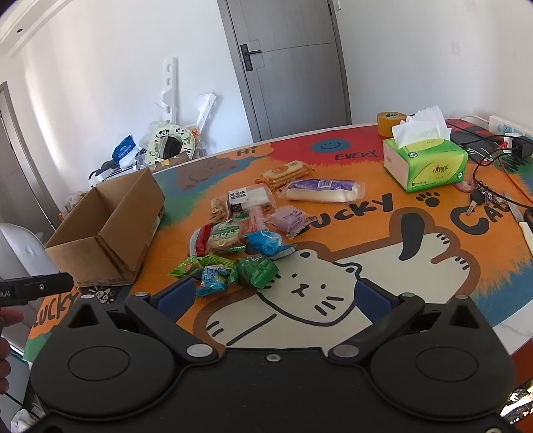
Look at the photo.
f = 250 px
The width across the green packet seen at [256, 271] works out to 5 cm.
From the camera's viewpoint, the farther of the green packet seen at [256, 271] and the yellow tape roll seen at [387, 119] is the yellow tape roll.
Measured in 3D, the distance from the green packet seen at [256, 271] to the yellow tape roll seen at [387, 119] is 50 cm.
